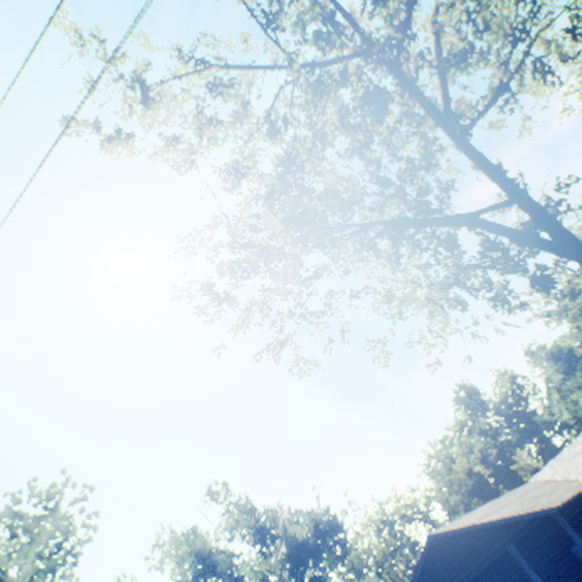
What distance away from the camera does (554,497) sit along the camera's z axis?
22638 mm

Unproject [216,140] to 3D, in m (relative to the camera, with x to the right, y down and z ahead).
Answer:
(-2.59, -5.26, 18.12)

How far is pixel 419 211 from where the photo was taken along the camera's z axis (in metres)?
20.7

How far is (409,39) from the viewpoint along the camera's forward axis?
1416cm

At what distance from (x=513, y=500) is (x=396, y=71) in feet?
66.6

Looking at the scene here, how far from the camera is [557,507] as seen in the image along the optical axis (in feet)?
67.4

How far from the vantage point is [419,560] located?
80.8ft

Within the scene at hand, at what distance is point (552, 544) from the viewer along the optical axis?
26.0m

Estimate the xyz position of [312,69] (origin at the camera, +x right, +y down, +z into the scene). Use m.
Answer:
(0.61, -6.76, 15.94)

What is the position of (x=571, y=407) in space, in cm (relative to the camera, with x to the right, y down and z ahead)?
(3904, 1584, 7708)

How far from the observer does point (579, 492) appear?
2214 centimetres

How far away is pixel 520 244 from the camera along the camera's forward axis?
60.1 ft

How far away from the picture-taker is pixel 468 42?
622 inches
